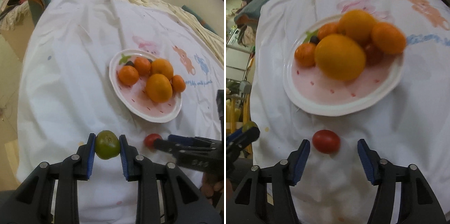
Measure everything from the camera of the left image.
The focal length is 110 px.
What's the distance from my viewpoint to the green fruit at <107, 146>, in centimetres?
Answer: Around 10.0 cm
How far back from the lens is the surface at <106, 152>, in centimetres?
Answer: Around 10.0 cm
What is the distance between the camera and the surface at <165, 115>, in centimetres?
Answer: Around 21.1 cm
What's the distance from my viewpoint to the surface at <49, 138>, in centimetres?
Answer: Around 13.8 cm
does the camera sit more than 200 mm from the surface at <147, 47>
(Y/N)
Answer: Y
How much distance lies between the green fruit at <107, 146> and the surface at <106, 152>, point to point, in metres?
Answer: Around 0.006 m
